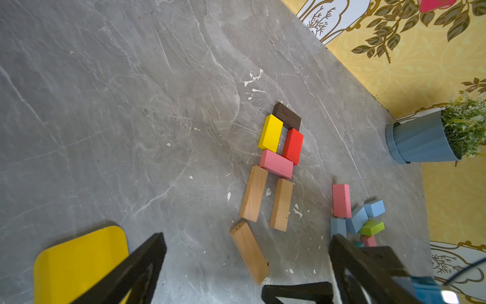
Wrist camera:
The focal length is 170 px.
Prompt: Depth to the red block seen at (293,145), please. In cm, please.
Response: 31.5

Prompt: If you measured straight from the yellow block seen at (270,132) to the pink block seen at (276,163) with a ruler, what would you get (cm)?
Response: 5.0

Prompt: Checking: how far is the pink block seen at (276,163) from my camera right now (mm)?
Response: 286

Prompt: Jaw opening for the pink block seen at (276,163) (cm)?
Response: 3.3

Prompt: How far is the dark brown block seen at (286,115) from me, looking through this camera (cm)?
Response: 32.3

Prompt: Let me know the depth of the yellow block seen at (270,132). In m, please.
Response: 0.294

